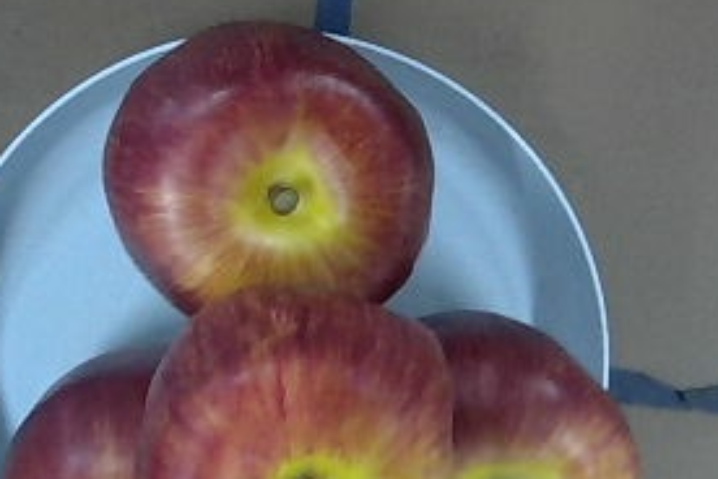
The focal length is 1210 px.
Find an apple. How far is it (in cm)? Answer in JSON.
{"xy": [269, 160], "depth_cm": 26.5}
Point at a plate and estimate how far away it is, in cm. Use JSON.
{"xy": [42, 290], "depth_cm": 33.6}
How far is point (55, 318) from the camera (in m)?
0.337
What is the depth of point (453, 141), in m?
0.323
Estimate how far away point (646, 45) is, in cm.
33.4
